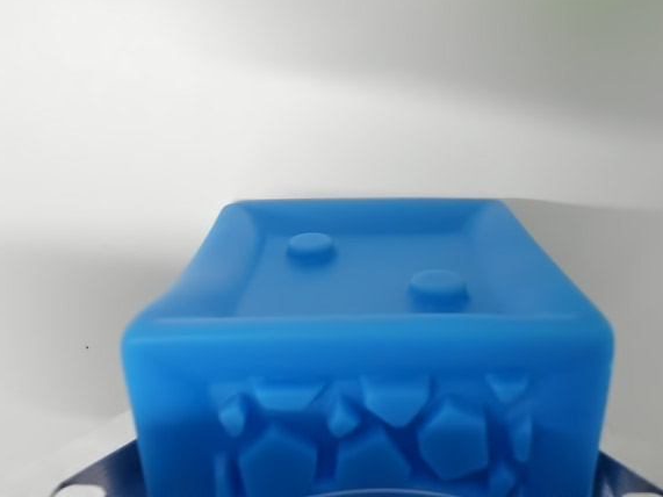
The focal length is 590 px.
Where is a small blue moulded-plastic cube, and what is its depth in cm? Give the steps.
Location: (379, 343)
Edge pixels: (123, 348), (612, 348)
Apparent span = 612 - 123 = 489 px
Physical span: about 5.6 cm
Depth = focal length * physical span / apparent span = 590 * 5.6 / 489 = 6.8 cm
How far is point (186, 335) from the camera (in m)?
0.067
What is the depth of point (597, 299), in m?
0.115
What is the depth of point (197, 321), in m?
0.068
